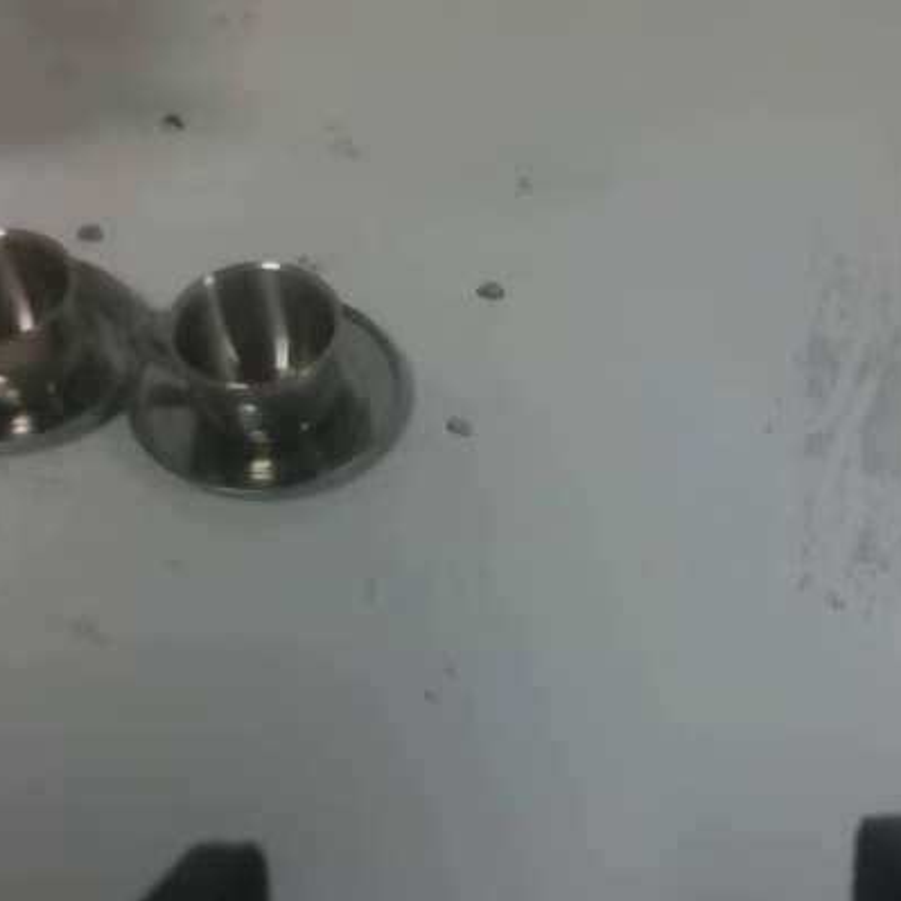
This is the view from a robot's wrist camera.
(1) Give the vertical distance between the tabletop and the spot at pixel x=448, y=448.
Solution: Its height is 0 mm.
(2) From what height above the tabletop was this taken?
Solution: It's 354 mm up.
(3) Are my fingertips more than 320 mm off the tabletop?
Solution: no
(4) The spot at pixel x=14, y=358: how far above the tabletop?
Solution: It's 32 mm up.
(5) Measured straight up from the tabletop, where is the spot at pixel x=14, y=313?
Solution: It's 22 mm up.
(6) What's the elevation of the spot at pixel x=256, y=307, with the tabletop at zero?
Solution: Its height is 33 mm.
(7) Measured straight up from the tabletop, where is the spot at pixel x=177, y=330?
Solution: It's 40 mm up.
